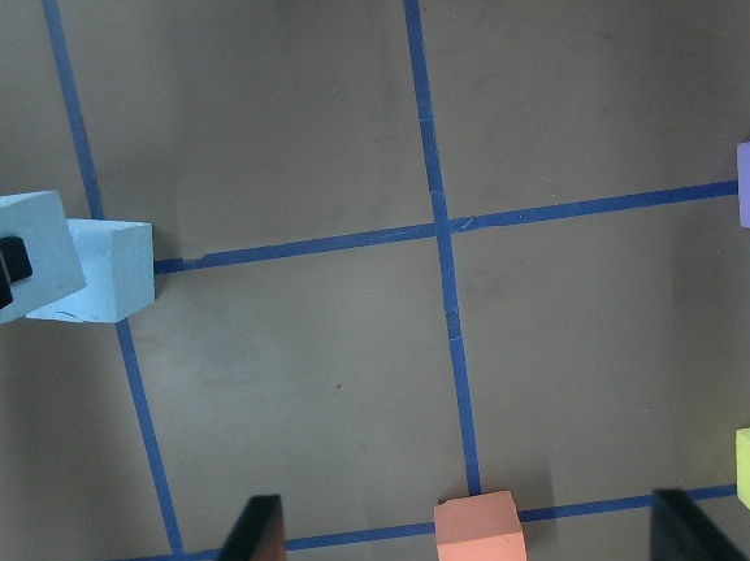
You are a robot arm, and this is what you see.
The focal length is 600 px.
the block seen at (481,544) depth along approach from the fingertips: 24.6 centimeters
Wrist image vertical direction from the gripper axis for the block seen at (481,544): down
the block seen at (481,544) left or right of hand: right
